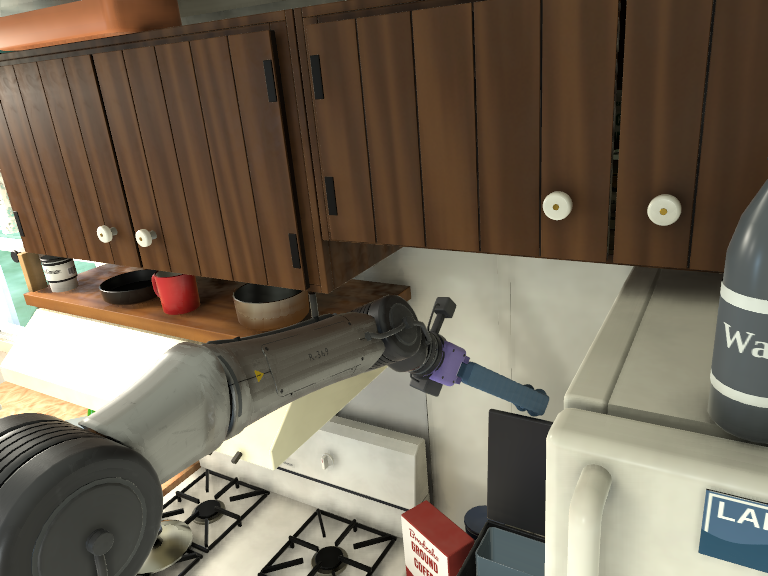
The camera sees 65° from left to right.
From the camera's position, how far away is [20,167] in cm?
131.5

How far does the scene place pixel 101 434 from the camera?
0.448 metres

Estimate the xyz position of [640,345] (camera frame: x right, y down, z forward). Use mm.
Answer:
(267, 60, 626)

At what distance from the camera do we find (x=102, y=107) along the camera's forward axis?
1.112 metres

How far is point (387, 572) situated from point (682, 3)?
125.8cm

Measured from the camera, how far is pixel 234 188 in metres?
1.015

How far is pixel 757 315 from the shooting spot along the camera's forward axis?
42.8 cm

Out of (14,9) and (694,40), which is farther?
(14,9)

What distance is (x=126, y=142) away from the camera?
111.1cm

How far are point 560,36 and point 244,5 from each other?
0.806 metres

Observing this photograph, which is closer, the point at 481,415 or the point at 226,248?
the point at 226,248

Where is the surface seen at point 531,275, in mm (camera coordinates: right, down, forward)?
(282, -24, 1147)

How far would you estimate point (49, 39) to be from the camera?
1067 millimetres

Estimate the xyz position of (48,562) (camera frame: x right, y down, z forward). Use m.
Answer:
(-0.208, 0.170, 0.372)

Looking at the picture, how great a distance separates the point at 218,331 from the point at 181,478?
83.2 centimetres

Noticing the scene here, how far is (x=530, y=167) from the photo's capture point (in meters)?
0.750

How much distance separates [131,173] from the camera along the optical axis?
1134 mm

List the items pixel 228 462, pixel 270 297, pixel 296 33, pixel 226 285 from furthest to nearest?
pixel 228 462
pixel 226 285
pixel 270 297
pixel 296 33

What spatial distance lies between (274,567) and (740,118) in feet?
4.203

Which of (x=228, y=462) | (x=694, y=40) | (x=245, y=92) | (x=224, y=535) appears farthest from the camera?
(x=228, y=462)

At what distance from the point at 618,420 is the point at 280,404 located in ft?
1.009

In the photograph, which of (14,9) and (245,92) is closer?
(245,92)

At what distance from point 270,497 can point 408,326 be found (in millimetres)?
1117
